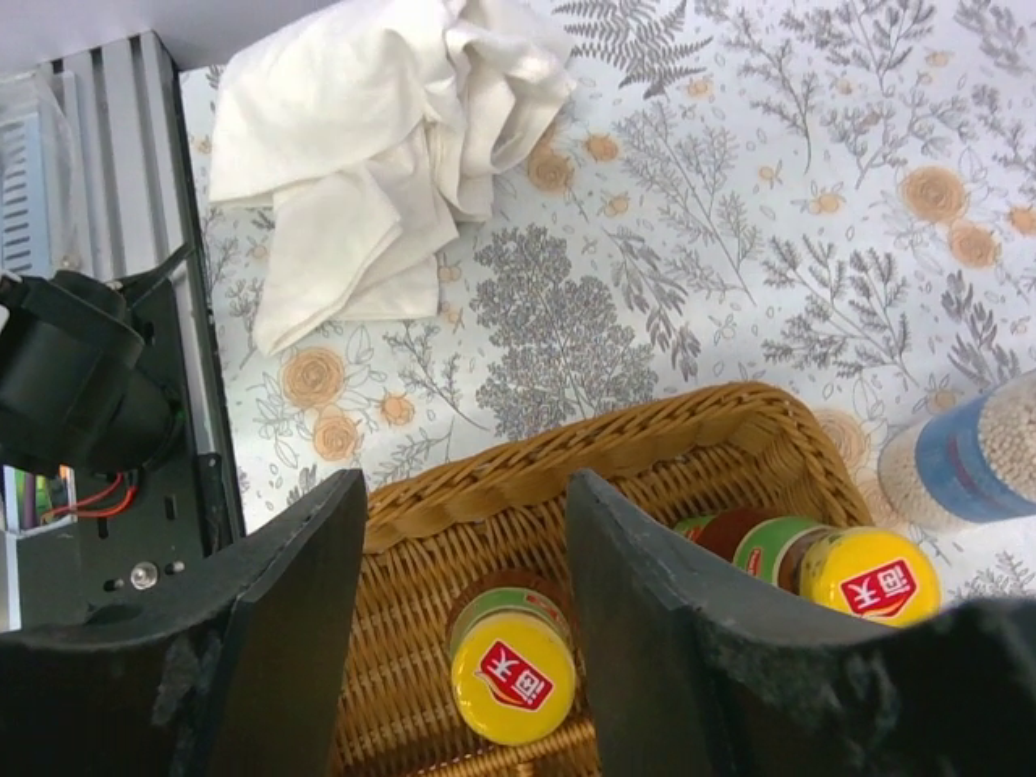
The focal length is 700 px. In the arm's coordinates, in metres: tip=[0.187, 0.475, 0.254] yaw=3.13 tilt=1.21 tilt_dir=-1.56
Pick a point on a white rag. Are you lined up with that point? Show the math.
White rag: at (395, 97)
Spot straight below the gripper: (497, 576)
Gap right in the picture: about -0.049 m
Gap up in the picture: about 0.252 m
Picture right, in the arm's axes = (cos(yaw), sin(yaw)) = (cos(3.13), sin(3.13)) = (-1.000, 0.012)
Picture up, in the arm's axes = (-sin(yaw), cos(yaw)) = (-0.012, -1.000)
Move = gap right * picture right + gap up * picture up = -0.049 * (-1.000, 0.012) + 0.252 * (-0.012, -1.000) = (0.046, -0.253) m
Target = tip + move = (0.187, 0.475) + (0.046, -0.253) = (0.233, 0.222) m
Length of the move = sqrt(0.046^2 + (-0.253)^2) = 0.257 m
Lined up (within 0.02 m)? 0.257 >= 0.02, so no
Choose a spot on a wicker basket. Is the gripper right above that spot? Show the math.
Wicker basket: at (719, 449)
Spot straight below the gripper: (497, 576)
Gap right in the picture: about 0.123 m
Gap up in the picture: about 0.065 m
Picture right, in the arm's axes = (cos(yaw), sin(yaw)) = (cos(3.13), sin(3.13)) = (-1.000, 0.012)
Picture up, in the arm's axes = (-sin(yaw), cos(yaw)) = (-0.012, -1.000)
Move = gap right * picture right + gap up * picture up = 0.123 * (-1.000, 0.012) + 0.065 * (-0.012, -1.000) = (-0.124, -0.064) m
Target = tip + move = (0.187, 0.475) + (-0.124, -0.064) = (0.063, 0.411) m
Length of the move = sqrt((-0.124)^2 + (-0.064)^2) = 0.140 m
Lined up (within 0.02 m)? 0.140 >= 0.02, so no
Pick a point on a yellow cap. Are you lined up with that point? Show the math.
Yellow cap: at (866, 575)
Spot straight below the gripper: (497, 576)
Gap right in the picture: about 0.103 m
Gap up in the picture: about -0.017 m
Picture right, in the arm's axes = (cos(yaw), sin(yaw)) = (cos(3.13), sin(3.13)) = (-1.000, 0.012)
Picture up, in the arm's axes = (-sin(yaw), cos(yaw)) = (-0.012, -1.000)
Move = gap right * picture right + gap up * picture up = 0.103 * (-1.000, 0.012) + (-0.017) * (-0.012, -1.000) = (-0.103, 0.018) m
Target = tip + move = (0.187, 0.475) + (-0.103, 0.018) = (0.084, 0.493) m
Length of the move = sqrt((-0.103)^2 + 0.018^2) = 0.105 m
Lined up (within 0.02 m)? 0.105 >= 0.02, so no
